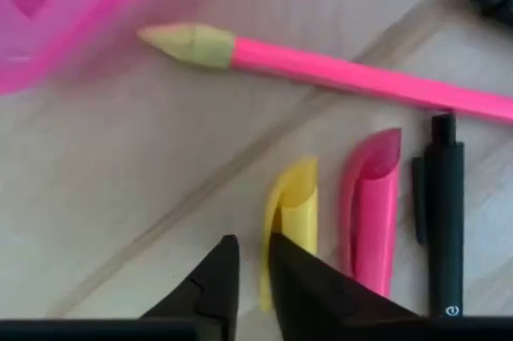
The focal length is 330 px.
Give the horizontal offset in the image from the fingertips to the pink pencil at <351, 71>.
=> right 21 millimeters
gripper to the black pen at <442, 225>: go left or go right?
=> right
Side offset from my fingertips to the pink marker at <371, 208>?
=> right 32 millimeters
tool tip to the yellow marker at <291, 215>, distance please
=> 22 millimeters
